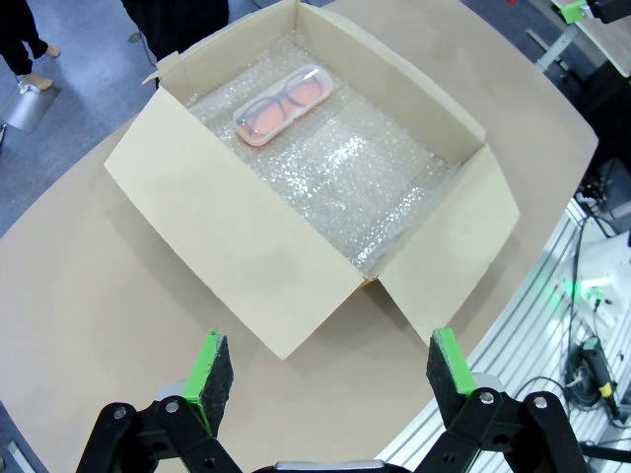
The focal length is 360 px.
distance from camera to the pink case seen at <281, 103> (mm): 480
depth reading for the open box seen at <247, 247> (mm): 376
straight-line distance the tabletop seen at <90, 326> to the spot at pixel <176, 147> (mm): 259
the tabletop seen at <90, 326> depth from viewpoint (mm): 397
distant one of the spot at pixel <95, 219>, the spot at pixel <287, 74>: spot at pixel <287, 74>
